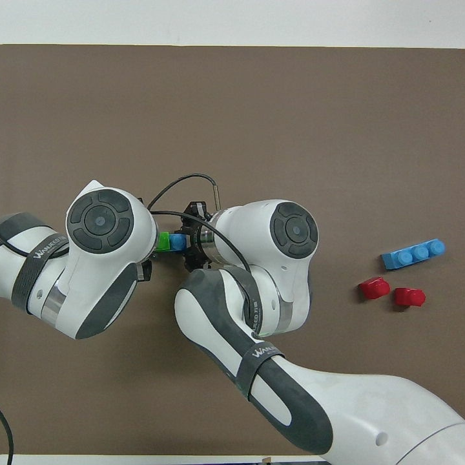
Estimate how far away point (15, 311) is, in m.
0.84
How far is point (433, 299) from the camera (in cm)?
84.0
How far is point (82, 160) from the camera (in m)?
0.88
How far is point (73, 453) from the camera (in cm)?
81.2
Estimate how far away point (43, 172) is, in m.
0.88
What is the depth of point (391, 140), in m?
0.88
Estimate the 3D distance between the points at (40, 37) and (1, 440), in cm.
78.6
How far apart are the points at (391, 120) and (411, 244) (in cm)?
25.1
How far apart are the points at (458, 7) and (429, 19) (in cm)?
7.0
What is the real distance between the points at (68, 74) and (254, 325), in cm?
63.7
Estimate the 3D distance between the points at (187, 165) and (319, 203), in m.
0.27
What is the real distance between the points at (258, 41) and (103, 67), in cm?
32.1
